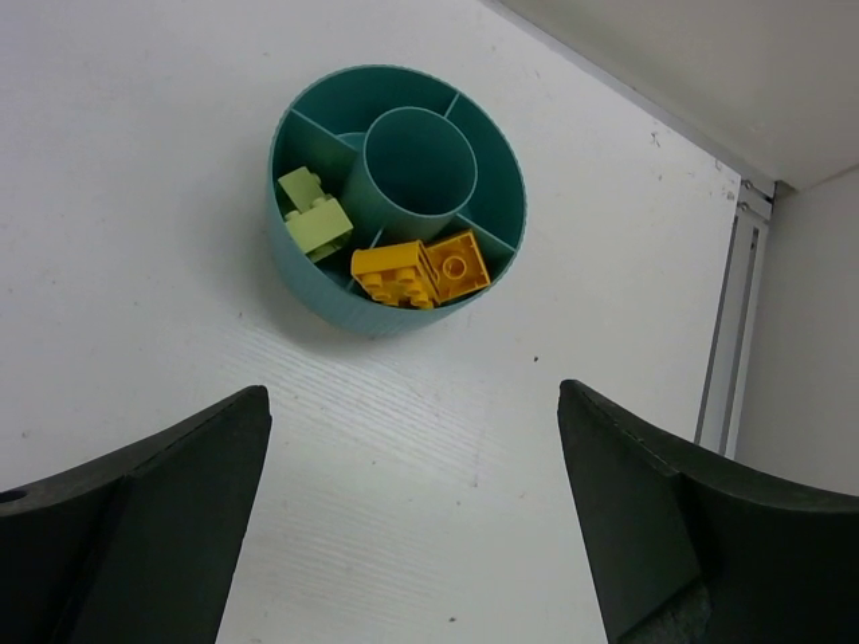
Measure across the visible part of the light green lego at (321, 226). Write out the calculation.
Actual span ≈ 3.0 cm
Edge pixels: (296, 241), (345, 213)
Apparent span = √((345 - 296)² + (241 - 213)²) = 56 px
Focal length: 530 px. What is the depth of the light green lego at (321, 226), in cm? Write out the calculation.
Depth = focal length · actual span / apparent span = 530 · 3.0 / 56 = 28.4 cm
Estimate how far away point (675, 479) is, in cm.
7.8
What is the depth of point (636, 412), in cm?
43.1
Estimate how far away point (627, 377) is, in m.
0.435
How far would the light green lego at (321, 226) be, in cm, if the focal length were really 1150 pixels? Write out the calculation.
Depth = focal length · actual span / apparent span = 1150 · 3.0 / 56 = 61.6 cm
